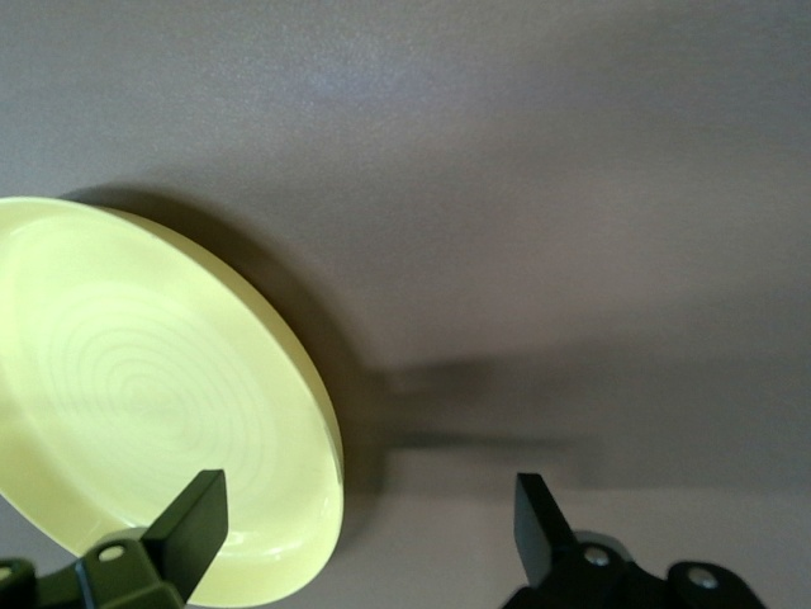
> The yellow plate at (150, 368): lateral and vertical shift needed to align the TCP?
a) right: 3.5 inches; down: 1.3 inches
b) left: 3.5 inches; up: 1.3 inches
c) left: 3.5 inches; down: 1.3 inches
d) right: 3.5 inches; up: 1.3 inches
b
> From the tips of the fingers, how far forward along the approach axis is the yellow plate at (150, 368)?
a) 0.7 inches
b) 2.0 inches
c) 0.4 inches
d) 1.1 inches
d
